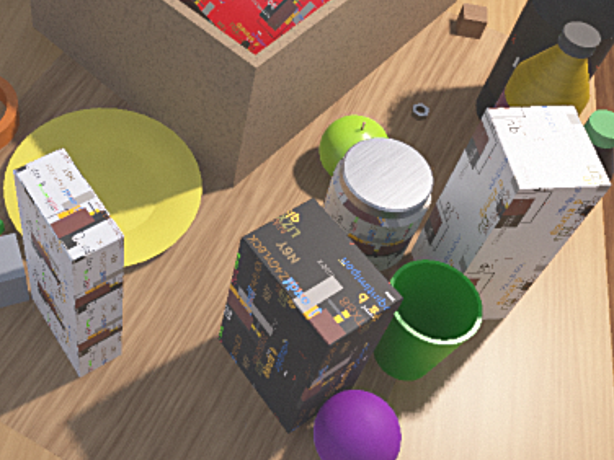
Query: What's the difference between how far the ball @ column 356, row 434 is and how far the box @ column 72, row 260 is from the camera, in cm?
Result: Seen from the camera, the ball @ column 356, row 434 lies further off than the box @ column 72, row 260 by about 10.8cm.
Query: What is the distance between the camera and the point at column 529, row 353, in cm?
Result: The camera is separated from the point at column 529, row 353 by 79.4cm.
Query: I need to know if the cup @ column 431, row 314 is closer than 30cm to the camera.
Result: No.
